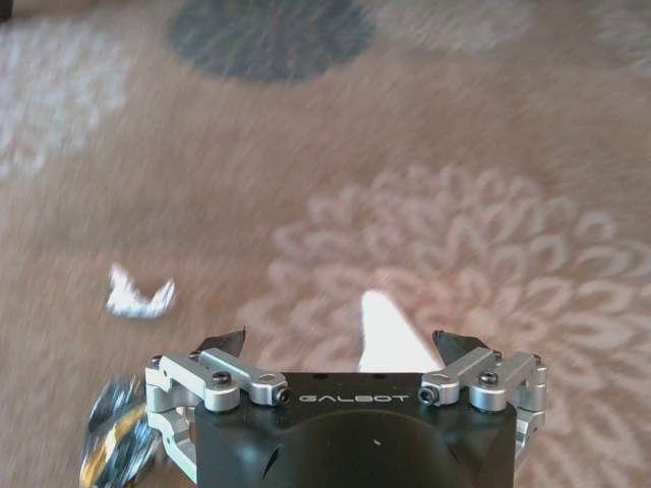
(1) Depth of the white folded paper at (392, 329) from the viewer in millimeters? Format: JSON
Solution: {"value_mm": 357}
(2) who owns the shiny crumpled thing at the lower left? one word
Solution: unknown
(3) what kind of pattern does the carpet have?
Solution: it has big flower-like shapes with lots of petals on a brown background.
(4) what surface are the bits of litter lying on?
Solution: a carpeted floor
